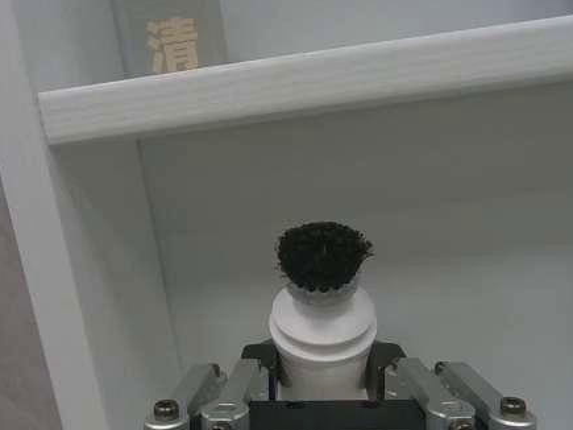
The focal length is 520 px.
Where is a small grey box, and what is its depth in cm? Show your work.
Position in the image: (174, 12)
Opposite edges: (126, 25), (220, 11)
Size in the image = sqrt((220 - 126)^2 + (25 - 11)^2) = 95 px
True size: about 3.7 cm
Depth = focal length * true size / size in the image = 520 * 3.7 / 95 = 20.3 cm
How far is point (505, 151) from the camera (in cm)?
25.4
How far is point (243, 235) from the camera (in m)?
0.266
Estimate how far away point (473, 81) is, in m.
0.160
